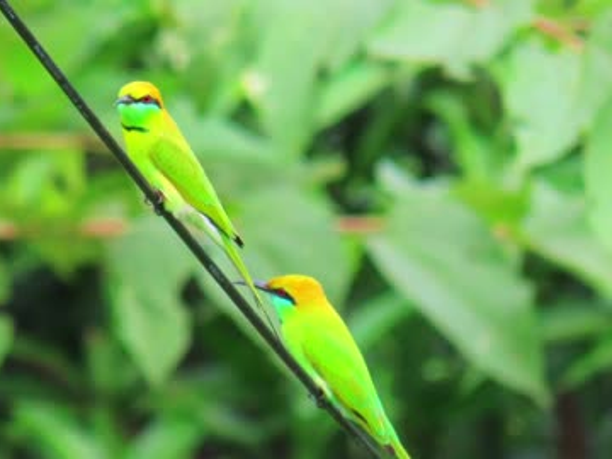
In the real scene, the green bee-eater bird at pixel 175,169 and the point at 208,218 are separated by 3.9 cm, point to point.
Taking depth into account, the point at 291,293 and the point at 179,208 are 8.0 cm apart.
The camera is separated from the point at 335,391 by 109.0 cm.
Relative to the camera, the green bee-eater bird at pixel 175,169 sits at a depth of 112.3 cm.
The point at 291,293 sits 107.5 cm from the camera.
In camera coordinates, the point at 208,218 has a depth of 110.7 cm.
